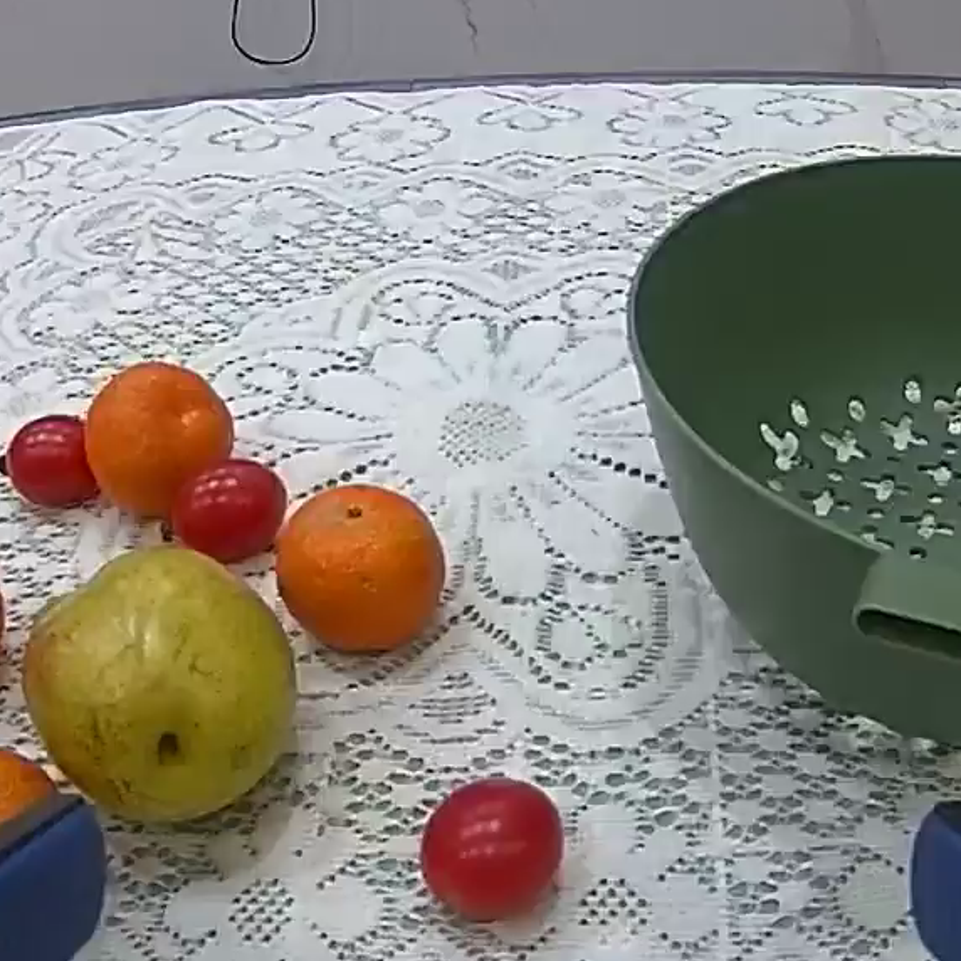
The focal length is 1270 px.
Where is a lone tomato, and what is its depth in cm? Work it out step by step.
Position in the image: (491, 847)
Edges: (418, 856), (564, 844)
Size in the image = √((564 − 418)² + (856 − 844)²) = 146 px
True size ≈ 3.2 cm
Distance from the camera = focal length × true size ÷ size in the image = 1270 × 3.2 ÷ 146 = 27.8 cm
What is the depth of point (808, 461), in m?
0.386
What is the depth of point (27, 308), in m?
0.511
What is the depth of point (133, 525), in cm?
39.0
